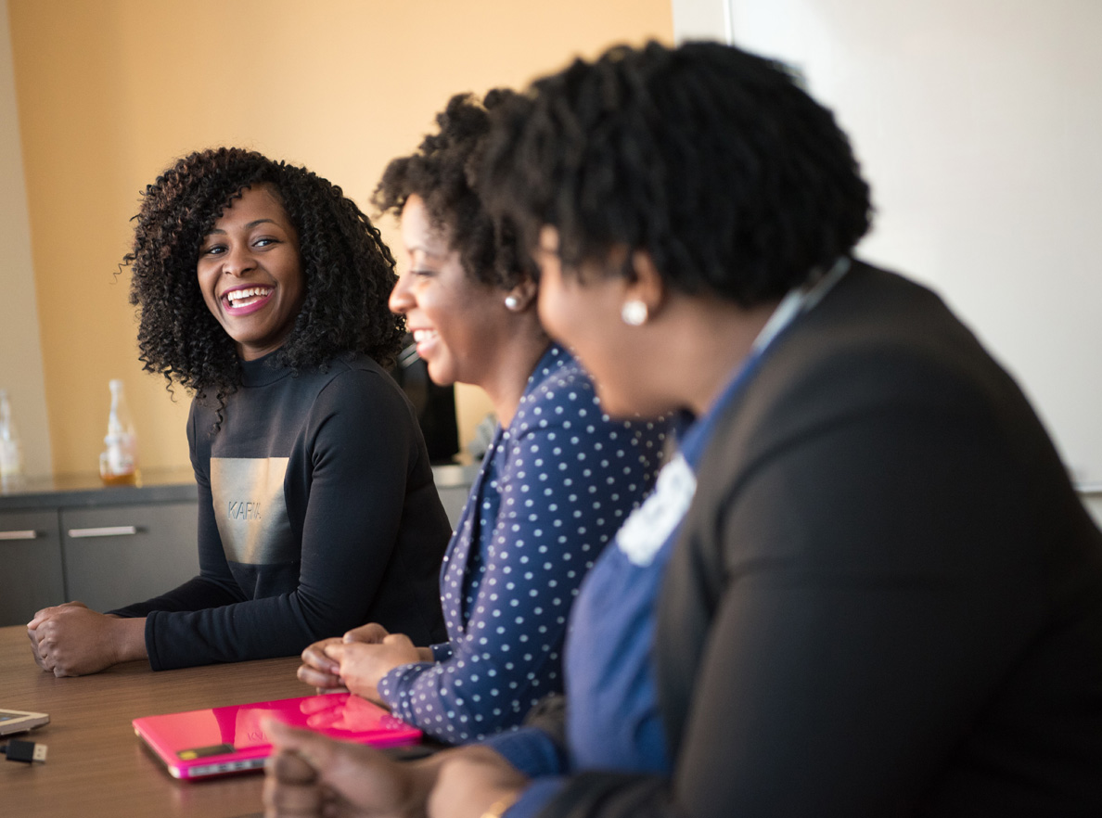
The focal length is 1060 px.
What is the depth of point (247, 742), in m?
1.042
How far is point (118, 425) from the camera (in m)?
3.176
